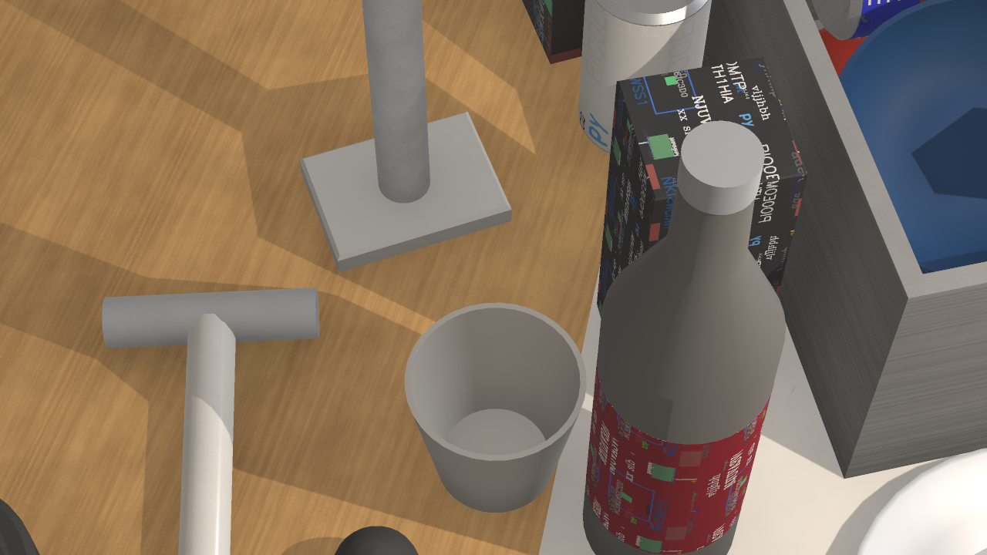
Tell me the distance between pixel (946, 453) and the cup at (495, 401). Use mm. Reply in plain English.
The direct distance between pixel (946, 453) and the cup at (495, 401) works out to 230 mm.
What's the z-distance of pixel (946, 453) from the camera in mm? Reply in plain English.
The range from the camera to pixel (946, 453) is 924 mm.
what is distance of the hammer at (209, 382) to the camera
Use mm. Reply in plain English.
Seen from the camera, the hammer at (209, 382) lies at a depth of 923 mm.
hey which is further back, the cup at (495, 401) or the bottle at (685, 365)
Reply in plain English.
Of the cup at (495, 401) and the bottle at (685, 365), the more distant from the viewpoint is the cup.
